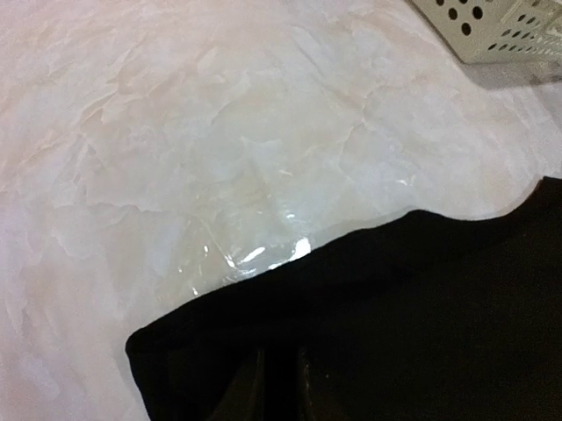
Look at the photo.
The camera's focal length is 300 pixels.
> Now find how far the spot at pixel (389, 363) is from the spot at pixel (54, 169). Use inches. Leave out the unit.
6.7
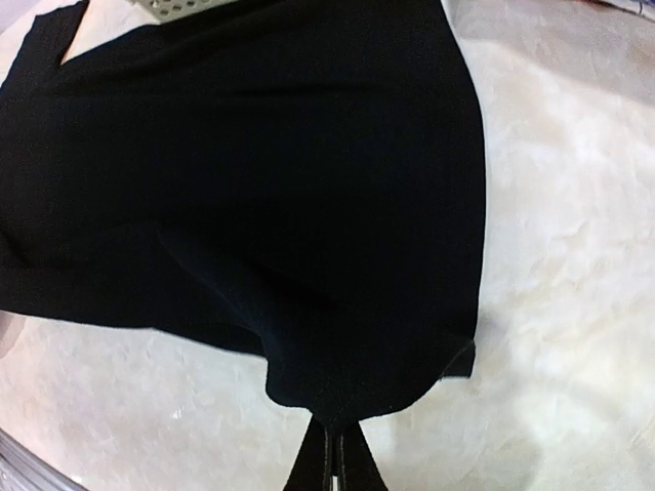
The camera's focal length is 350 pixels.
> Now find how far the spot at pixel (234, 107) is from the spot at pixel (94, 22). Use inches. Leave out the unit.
11.6
